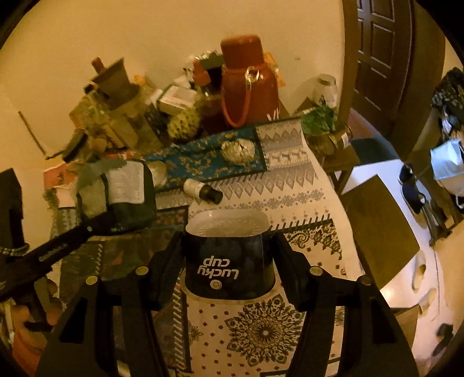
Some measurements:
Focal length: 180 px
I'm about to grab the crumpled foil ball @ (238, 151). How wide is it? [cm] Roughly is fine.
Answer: 6 centimeters
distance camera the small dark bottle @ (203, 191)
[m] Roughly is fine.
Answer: 0.26 meters
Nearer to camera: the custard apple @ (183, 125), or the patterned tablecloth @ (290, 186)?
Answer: The patterned tablecloth
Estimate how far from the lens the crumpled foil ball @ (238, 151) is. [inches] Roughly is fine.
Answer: 11 inches
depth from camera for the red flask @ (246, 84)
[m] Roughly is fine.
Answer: 0.24 meters
